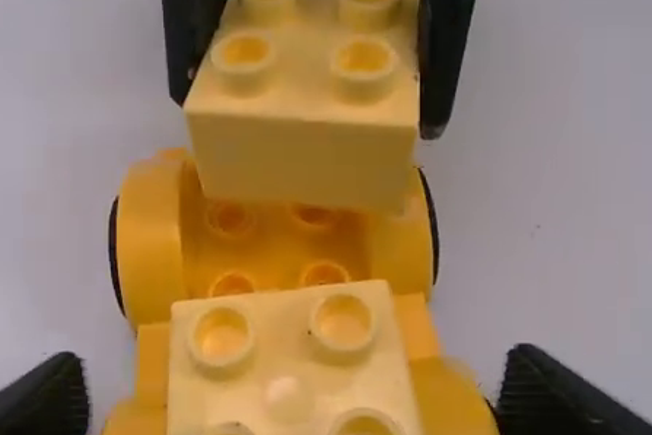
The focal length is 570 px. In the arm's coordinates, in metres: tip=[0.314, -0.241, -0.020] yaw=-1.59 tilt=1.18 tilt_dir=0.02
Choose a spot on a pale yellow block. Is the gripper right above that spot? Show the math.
Pale yellow block: pixel (292, 397)
Where the gripper would land: (295, 380)
Offset right in the image ≈ 0.001 m
Offset up in the image ≈ -0.010 m
Image right, in the arm's axes = (cos(yaw), sin(yaw)) = (cos(-1.59), sin(-1.59)) = (-0.019, -1.000)
Image up, in the arm's axes = (-sin(yaw), cos(yaw)) = (1.000, -0.019)
Move = offset right × image right + offset up × image up = 0.001 × (-0.019, -1.000) + (-0.010) × (1.000, -0.019) = (-0.010, -0.001) m
Target = tip + move = (0.314, -0.241) + (-0.010, -0.001) = (0.304, -0.242) m
Length of the move = √((-0.010)² + (-0.001)²) = 0.010 m
Lined up (within 0.02 m)? 0.010 < 0.02, so yes
